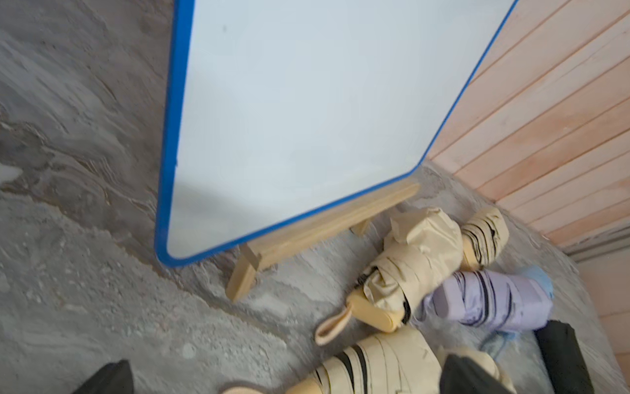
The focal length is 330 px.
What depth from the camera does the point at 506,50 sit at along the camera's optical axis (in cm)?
48.4

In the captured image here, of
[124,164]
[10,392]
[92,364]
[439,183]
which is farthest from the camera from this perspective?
[439,183]

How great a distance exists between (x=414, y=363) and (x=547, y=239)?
2.149ft

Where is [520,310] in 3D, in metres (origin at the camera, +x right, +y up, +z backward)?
(0.248, -0.128, -0.431)

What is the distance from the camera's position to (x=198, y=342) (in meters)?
0.245

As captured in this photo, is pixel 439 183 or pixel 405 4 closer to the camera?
pixel 405 4

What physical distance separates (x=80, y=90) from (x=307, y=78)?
235 mm

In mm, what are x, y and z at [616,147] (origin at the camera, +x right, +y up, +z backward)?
(506, 80, -604)

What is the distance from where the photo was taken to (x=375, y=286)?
12.82 inches

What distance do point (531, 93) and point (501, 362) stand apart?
0.370 m

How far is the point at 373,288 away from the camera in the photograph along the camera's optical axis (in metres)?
0.327

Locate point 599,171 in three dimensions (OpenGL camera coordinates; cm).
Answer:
(51.2, 4.5, -64.6)

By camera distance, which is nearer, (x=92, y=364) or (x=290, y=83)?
(x=290, y=83)

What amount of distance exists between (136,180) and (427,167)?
0.460 m

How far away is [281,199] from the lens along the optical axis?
206 mm

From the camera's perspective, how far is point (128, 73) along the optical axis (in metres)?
0.307

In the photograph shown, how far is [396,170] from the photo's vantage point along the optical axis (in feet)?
1.033

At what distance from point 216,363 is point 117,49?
29.2 cm

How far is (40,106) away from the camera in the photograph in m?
0.246

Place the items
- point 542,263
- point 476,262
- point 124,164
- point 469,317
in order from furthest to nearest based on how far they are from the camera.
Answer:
1. point 542,263
2. point 476,262
3. point 469,317
4. point 124,164

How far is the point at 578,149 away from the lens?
61.0 cm

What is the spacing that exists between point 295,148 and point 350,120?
0.044m

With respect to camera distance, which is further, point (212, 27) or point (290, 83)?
point (290, 83)
